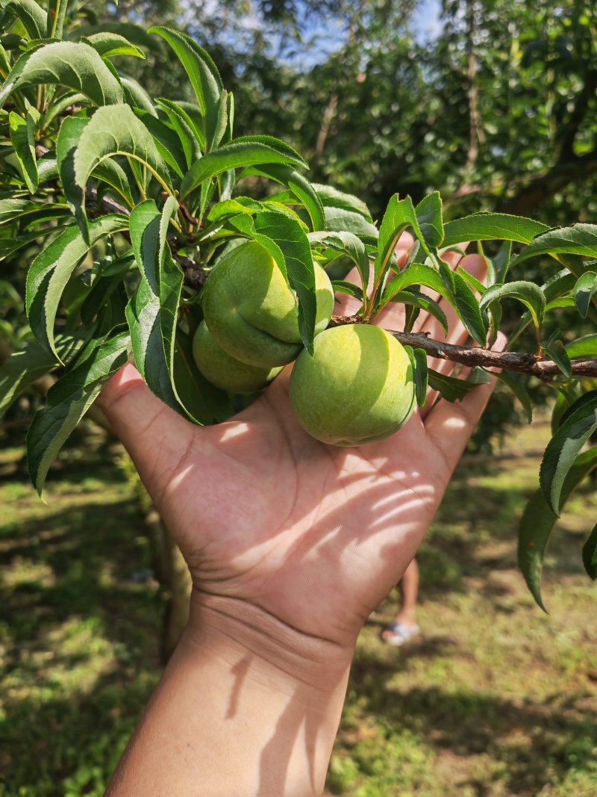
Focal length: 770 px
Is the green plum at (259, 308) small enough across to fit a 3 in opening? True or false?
True.
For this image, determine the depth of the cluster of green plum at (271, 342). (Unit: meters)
0.294 m.
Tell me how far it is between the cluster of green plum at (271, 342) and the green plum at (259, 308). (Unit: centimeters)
1.7 cm.
